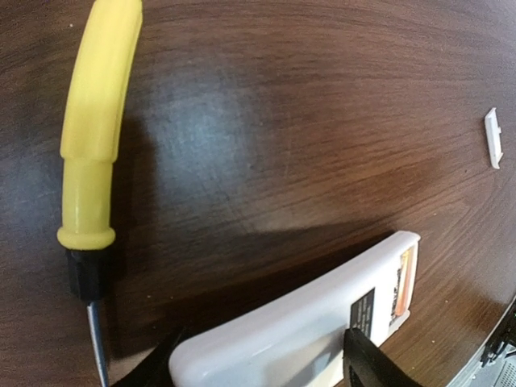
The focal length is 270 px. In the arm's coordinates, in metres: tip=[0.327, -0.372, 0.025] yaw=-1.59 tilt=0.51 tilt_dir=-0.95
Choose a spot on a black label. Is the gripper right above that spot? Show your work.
Black label: at (360, 320)
Where the gripper would land: (268, 341)
Error right in the image ≈ 0.037 m
Error up in the image ≈ 0.004 m
Image right, in the arm's axes = (cos(yaw), sin(yaw)) = (cos(-1.59), sin(-1.59)) = (-0.019, -1.000)
Image up, in the arm's axes = (-sin(yaw), cos(yaw)) = (1.000, -0.019)
Move = error right × image right + error up × image up = 0.037 × (-0.019, -1.000) + 0.004 × (1.000, -0.019) = (0.003, -0.037) m
Goal = tip + move = (0.327, -0.372) + (0.003, -0.037) = (0.330, -0.409) m
Distance to move = √(0.003² + (-0.037)²) = 0.037 m
Lined up (within 0.02 m)? 0.037 ≥ 0.02, so no
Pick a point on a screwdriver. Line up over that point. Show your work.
Screwdriver: at (90, 136)
Where the gripper would land: (268, 341)
Error right in the image ≈ -0.053 m
Error up in the image ≈ 0.074 m
Image right, in the arm's axes = (cos(yaw), sin(yaw)) = (cos(-1.59), sin(-1.59)) = (-0.019, -1.000)
Image up, in the arm's axes = (-sin(yaw), cos(yaw)) = (1.000, -0.019)
Move = error right × image right + error up × image up = -0.053 × (-0.019, -1.000) + 0.074 × (1.000, -0.019) = (0.075, 0.052) m
Goal = tip + move = (0.327, -0.372) + (0.075, 0.052) = (0.402, -0.320) m
Distance to move = √(0.075² + 0.052²) = 0.091 m
Lined up before the move (within 0.02 m)? 0.091 ≥ 0.02, so no
